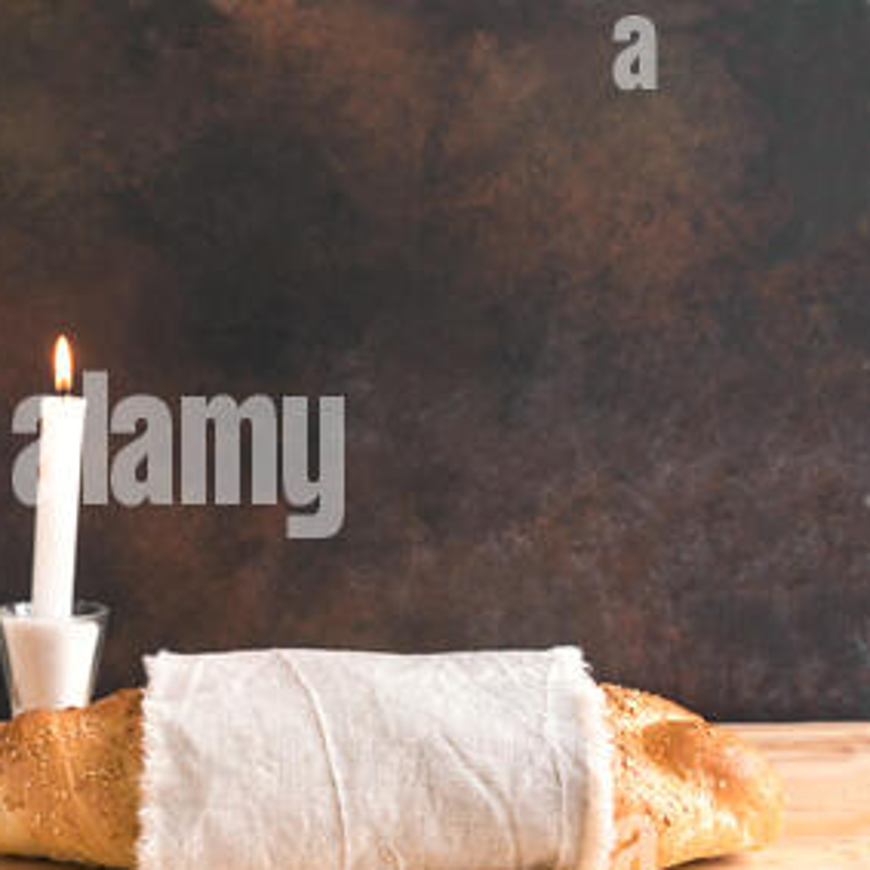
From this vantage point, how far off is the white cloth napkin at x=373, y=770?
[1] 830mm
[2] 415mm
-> 1
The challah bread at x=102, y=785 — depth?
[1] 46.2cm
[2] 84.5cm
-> 2
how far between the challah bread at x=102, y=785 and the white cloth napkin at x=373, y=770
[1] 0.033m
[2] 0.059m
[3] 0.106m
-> 3
